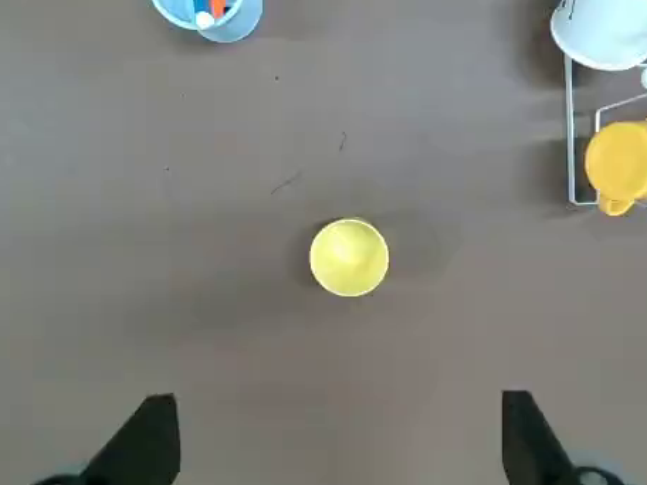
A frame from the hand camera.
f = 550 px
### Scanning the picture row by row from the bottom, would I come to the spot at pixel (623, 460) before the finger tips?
Yes.

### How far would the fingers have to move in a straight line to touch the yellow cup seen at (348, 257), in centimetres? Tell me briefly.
44.0 cm away.

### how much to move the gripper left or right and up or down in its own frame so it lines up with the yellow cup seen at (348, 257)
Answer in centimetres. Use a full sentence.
Move the gripper 2.2 cm to the left and 5.6 cm down.

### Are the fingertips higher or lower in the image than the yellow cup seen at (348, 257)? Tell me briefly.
In the image, the fingertips appear lower than the yellow cup seen at (348, 257).

